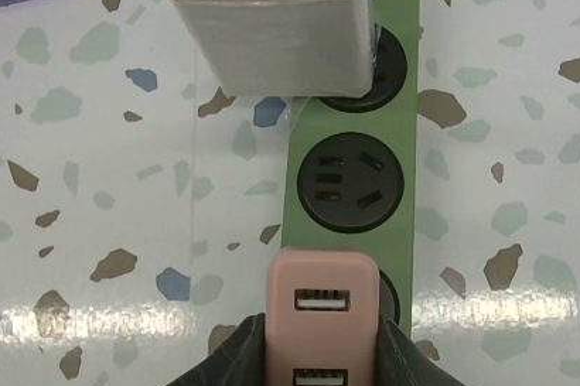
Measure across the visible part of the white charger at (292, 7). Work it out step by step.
True size ≈ 5.3 cm
Opposite edges: (177, 7), (371, 7)
Size in the image = 371 - 177 = 194 px
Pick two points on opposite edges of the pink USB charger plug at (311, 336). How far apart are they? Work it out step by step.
True size ≈ 2.4 cm
Opposite edges: (266, 335), (375, 339)
Size in the image = sqrt((375 - 266)^2 + (339 - 335)^2) = 109 px
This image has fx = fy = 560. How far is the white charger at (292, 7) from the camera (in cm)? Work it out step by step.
Depth = focal length * true size / size in the image = 560 * 5.3 / 194 = 15.3 cm
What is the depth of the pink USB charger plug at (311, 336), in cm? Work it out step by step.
Depth = focal length * true size / size in the image = 560 * 2.4 / 109 = 12.3 cm
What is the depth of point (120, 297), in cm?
21.8
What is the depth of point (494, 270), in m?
0.21
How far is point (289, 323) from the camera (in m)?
0.12
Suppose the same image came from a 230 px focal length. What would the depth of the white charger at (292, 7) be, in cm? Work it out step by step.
Depth = focal length * true size / size in the image = 230 * 5.3 / 194 = 6.3 cm
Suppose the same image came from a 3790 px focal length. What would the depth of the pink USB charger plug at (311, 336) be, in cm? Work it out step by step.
Depth = focal length * true size / size in the image = 3790 * 2.4 / 109 = 83.4 cm
